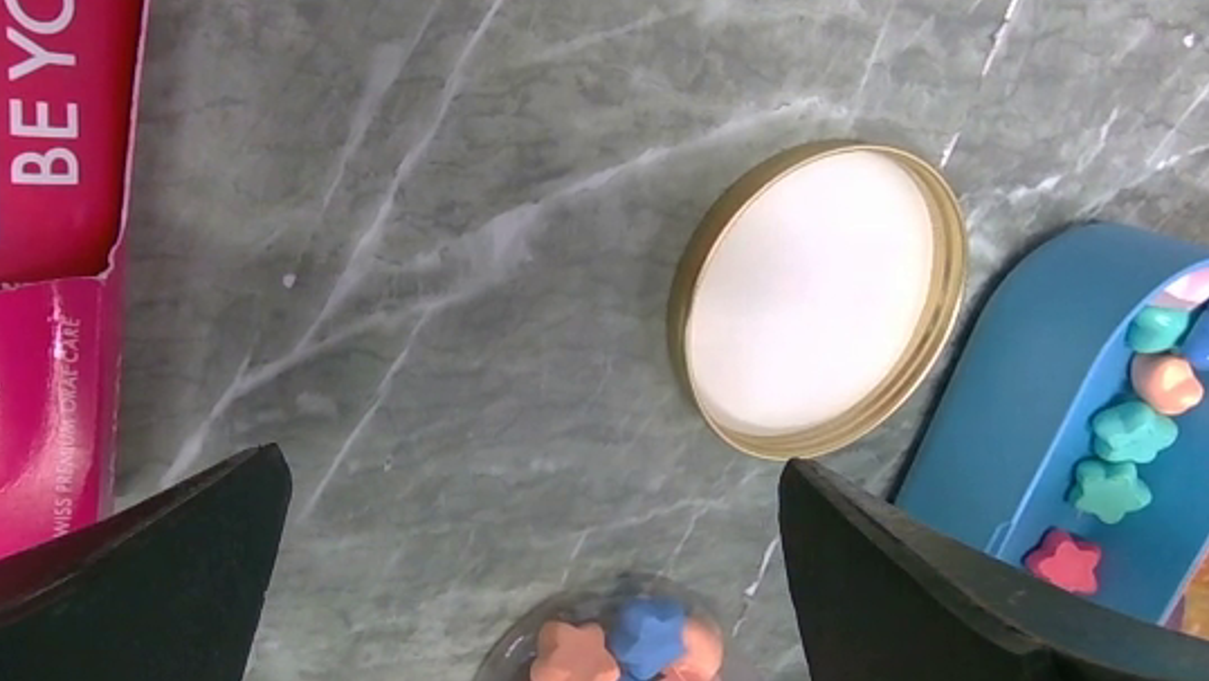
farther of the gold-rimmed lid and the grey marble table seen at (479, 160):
The gold-rimmed lid
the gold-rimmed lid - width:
84 mm
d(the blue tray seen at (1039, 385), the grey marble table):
159 mm
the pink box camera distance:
131 mm
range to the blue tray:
232 mm
